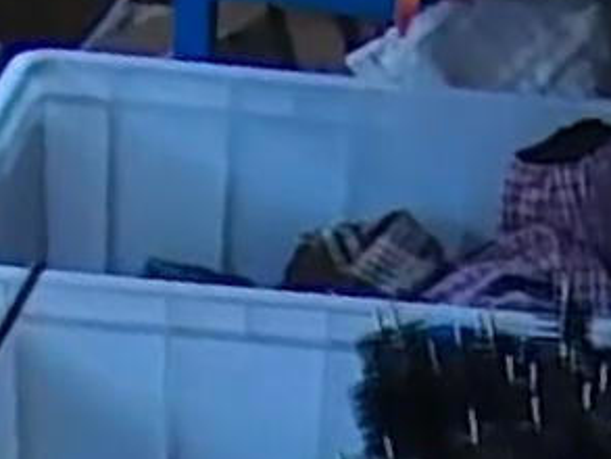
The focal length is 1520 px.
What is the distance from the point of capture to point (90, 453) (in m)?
1.101

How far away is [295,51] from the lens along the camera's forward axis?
60.35 inches

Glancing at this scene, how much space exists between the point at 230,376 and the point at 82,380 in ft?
0.346

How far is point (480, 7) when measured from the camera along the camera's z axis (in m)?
1.281

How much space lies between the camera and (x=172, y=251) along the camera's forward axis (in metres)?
1.398

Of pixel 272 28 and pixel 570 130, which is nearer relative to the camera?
pixel 570 130

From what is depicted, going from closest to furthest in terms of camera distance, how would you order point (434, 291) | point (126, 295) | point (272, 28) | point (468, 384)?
point (468, 384) < point (126, 295) < point (434, 291) < point (272, 28)

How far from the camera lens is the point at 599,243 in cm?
136.5

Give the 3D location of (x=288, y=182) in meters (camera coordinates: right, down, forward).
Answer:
(-0.015, -0.041, 1.347)

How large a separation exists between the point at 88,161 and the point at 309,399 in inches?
15.30

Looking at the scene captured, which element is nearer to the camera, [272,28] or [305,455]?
[305,455]

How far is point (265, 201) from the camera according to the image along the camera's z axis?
136.8 centimetres

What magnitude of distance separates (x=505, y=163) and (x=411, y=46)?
5.30 inches

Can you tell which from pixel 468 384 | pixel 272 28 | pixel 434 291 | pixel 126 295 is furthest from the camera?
pixel 272 28

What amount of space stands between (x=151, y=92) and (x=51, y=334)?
331 millimetres

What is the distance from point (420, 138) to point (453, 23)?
112mm

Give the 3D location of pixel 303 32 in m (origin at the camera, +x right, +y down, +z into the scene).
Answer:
(-0.002, -0.193, 1.495)

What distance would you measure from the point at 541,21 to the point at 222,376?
50.2cm

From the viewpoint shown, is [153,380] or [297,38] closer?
[153,380]

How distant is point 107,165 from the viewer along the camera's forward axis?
134.9 cm

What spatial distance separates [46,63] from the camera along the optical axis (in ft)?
4.315

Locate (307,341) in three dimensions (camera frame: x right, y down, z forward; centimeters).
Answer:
(0.1, 7.5, 102.1)

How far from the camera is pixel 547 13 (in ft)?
4.498
